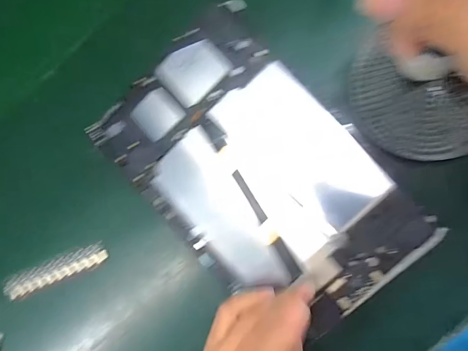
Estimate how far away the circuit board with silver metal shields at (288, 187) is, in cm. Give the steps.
Edges: (159, 63), (370, 299)
Actual size ~ 24.2 cm
Size in pixels = sqrt((370 - 159)**2 + (299 - 63)**2) = 317 px
Focal length ~ 360 px
Distance = focal length * actual size / size in pixels = 360 * 24.2 / 317 = 27.5 cm
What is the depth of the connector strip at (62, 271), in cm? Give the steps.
Edges: (3, 292), (107, 250)
Actual size ~ 10.0 cm
Size in pixels = sqrt((107 - 3)**2 + (292 - 250)**2) = 112 px
Distance = focal length * actual size / size in pixels = 360 * 10.0 / 112 = 32.1 cm
